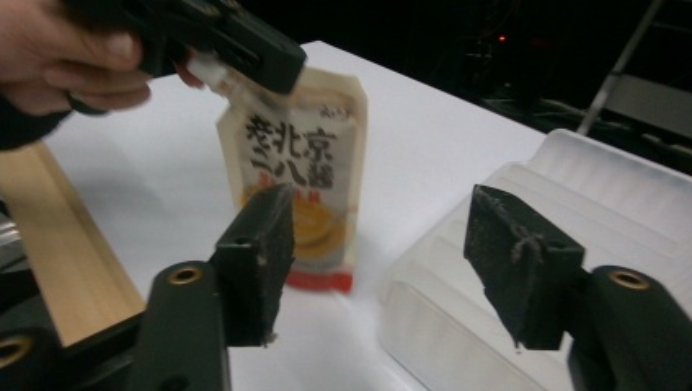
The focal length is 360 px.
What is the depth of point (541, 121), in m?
1.846
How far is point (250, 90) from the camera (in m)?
0.189
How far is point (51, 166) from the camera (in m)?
0.383
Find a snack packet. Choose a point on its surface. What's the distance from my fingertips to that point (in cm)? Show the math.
Where the fingertips would meet: pixel (373, 215), depth ≈ 11.2 cm
Snack packet: pixel (291, 137), depth ≈ 19.6 cm
Ahead = object depth − fingertip depth = 19.6 − 11.2 = 8.4 cm
Right of the fingertips ≈ -3.9 cm
Down from the fingertips ≈ -3.8 cm
Distance = √(ahead² + right² + down²) = √(8.4² + (-3.9)² + (-3.8)²) = 10.0 cm
